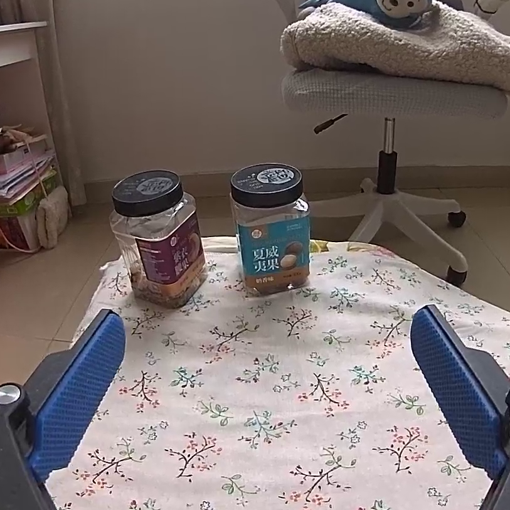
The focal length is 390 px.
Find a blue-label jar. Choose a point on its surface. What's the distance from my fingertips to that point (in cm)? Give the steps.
Where the fingertips would meet: at (267, 310), depth ≈ 13.1 cm
Blue-label jar: at (270, 209), depth ≈ 47.1 cm
Ahead = object depth - fingertip depth = 47.1 - 13.1 = 34.0 cm
Right of the fingertips ≈ 0.3 cm
Down from the fingertips ≈ -3.5 cm
Distance = √(ahead² + right² + down²) = √(34.0² + 0.3² + (-3.5)²) = 34.2 cm
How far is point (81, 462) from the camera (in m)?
0.292
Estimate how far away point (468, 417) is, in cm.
7.2
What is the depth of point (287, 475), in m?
0.291
